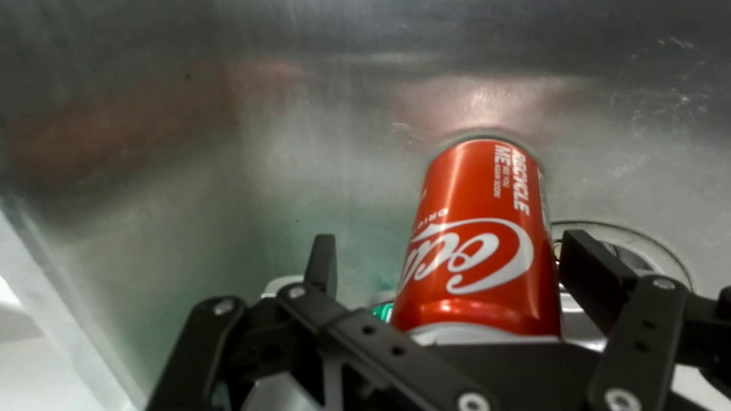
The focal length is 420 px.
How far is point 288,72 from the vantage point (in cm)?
18.7

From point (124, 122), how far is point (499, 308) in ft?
0.409

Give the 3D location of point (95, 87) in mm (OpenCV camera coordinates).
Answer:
(-76, -31, 115)

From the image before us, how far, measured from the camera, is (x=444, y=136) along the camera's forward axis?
0.642 feet

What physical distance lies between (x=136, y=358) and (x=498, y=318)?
5.08 inches

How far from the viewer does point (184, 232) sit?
16.2 centimetres

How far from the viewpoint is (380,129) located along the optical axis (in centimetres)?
20.0

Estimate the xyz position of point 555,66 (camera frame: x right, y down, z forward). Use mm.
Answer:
(74, -54, 166)

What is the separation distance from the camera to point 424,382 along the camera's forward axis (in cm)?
7.3

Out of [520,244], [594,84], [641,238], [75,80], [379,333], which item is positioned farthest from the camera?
[641,238]

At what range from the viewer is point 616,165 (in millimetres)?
185

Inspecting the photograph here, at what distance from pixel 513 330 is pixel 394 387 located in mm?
56

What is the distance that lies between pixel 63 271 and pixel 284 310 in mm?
66

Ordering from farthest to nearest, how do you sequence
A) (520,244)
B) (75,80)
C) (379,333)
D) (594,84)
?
(594,84) > (520,244) > (75,80) > (379,333)

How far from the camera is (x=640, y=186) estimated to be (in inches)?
7.40

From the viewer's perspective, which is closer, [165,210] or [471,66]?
[165,210]

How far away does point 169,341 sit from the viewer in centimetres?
16.8

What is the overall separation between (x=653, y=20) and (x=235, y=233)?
0.619 feet

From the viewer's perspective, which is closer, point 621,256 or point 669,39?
point 669,39

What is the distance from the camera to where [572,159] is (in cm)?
18.8

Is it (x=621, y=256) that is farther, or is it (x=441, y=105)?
(x=621, y=256)

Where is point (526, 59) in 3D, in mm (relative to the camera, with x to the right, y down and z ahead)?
(63, -57, 167)

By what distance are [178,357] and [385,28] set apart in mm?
141
